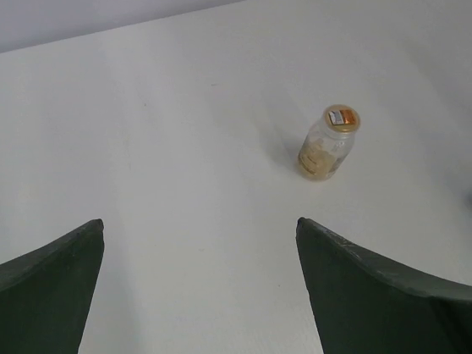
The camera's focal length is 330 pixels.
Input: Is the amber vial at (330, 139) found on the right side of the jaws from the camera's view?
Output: Yes.
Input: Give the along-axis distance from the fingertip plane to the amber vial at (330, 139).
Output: 17.7 cm.
